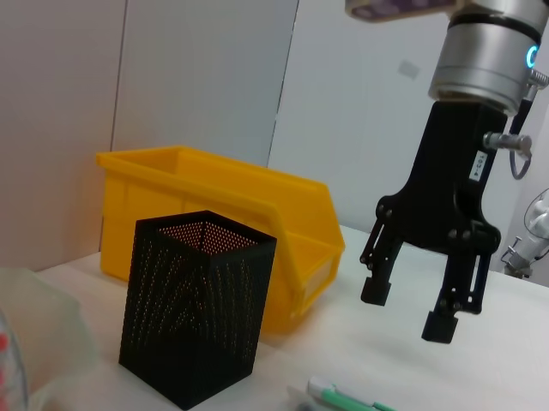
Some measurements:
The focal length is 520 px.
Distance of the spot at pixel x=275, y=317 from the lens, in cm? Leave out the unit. 44.8
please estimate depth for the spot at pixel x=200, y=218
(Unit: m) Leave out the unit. 0.403
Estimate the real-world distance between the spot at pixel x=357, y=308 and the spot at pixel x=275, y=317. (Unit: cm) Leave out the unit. 13.6
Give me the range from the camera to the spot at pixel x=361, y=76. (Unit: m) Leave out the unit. 0.831
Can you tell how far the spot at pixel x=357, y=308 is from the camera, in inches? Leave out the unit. 21.7
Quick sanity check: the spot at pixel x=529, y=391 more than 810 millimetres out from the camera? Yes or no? No.
